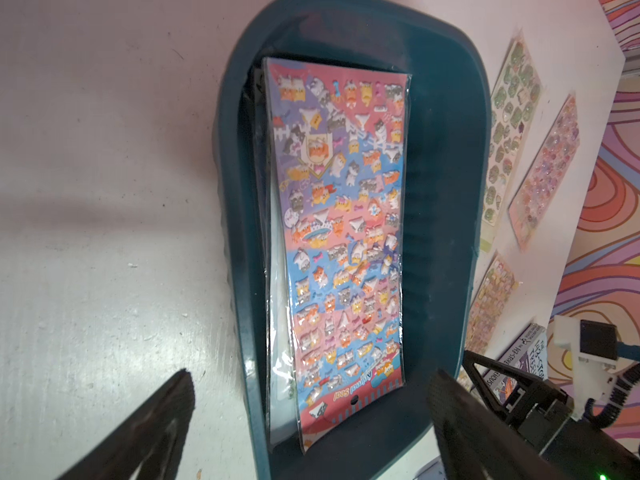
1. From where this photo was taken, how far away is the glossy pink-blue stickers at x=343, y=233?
16.9 centimetres
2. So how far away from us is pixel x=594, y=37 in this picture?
38.7 centimetres
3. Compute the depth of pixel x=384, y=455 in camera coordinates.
17.8 centimetres
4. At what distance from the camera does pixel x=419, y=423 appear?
20.0 centimetres
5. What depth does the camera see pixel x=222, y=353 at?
16.8 centimetres
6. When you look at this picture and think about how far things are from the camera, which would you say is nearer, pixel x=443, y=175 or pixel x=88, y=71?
pixel x=88, y=71
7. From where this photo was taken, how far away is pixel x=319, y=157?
14.8 centimetres
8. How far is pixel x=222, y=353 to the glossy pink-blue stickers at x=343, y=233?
10.4 centimetres
